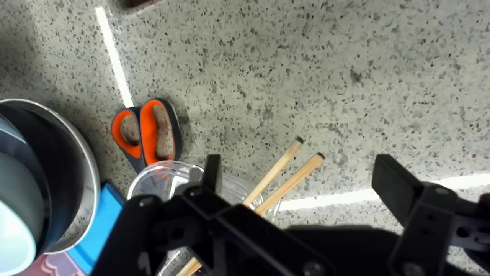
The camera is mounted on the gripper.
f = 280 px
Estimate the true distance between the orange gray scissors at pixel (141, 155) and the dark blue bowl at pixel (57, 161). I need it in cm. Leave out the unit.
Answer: 7.4
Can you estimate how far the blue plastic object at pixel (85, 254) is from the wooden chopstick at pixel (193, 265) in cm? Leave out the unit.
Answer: 15.8
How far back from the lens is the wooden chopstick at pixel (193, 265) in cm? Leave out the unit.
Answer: 27.2
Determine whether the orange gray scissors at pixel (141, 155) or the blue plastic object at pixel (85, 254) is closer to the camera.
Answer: orange gray scissors
